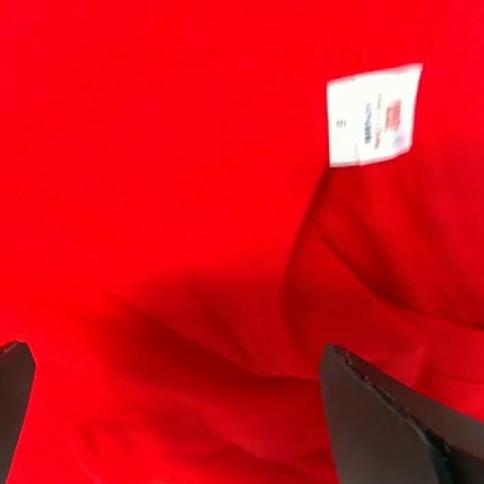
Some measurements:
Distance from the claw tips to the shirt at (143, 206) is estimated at 7.1 centimeters.
